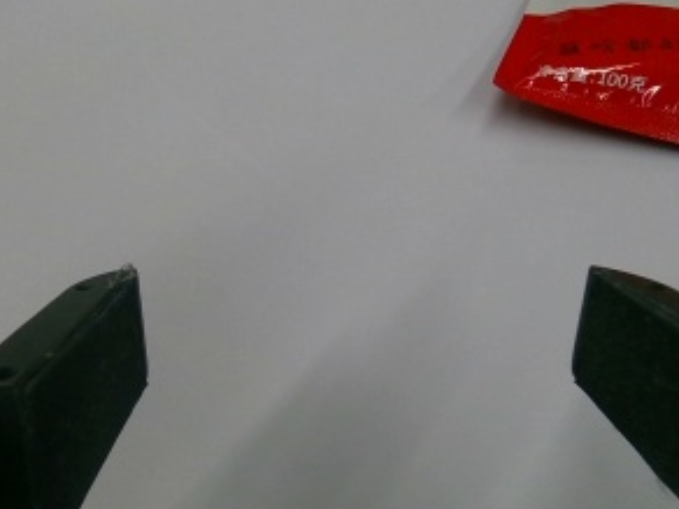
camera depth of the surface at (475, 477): 5.2 inches
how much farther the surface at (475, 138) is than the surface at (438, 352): 1.9 inches
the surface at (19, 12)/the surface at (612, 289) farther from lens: the surface at (19, 12)
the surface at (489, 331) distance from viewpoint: 6.1 inches
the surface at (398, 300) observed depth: 6.4 inches
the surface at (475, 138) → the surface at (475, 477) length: 4.9 inches
